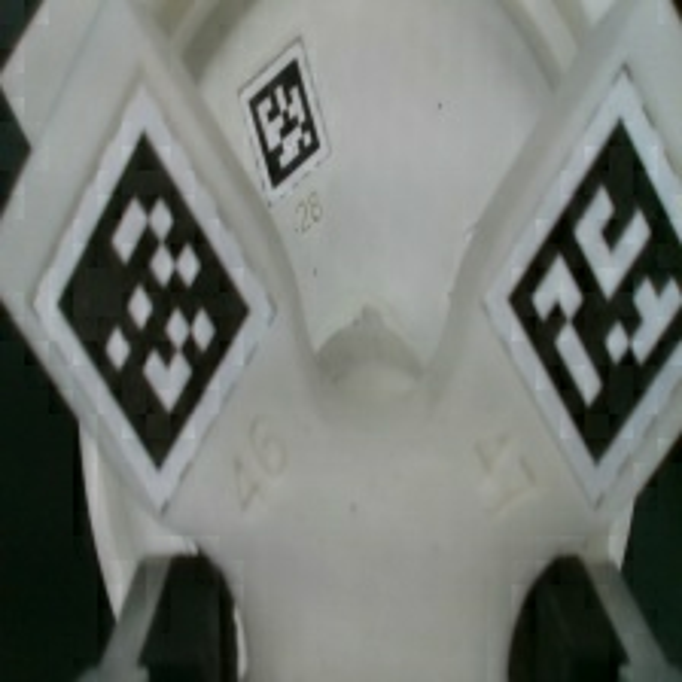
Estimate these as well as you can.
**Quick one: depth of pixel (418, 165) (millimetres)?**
155 millimetres from the camera.

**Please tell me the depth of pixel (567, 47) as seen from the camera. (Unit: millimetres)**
The depth is 161 millimetres.

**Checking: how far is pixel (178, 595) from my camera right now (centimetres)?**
Estimated at 6.5 centimetres.

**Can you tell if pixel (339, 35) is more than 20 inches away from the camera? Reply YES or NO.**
NO

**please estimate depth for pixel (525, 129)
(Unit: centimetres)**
It's 16.9 centimetres away.

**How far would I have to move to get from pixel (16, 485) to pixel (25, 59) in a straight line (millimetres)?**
Close to 97 millimetres.

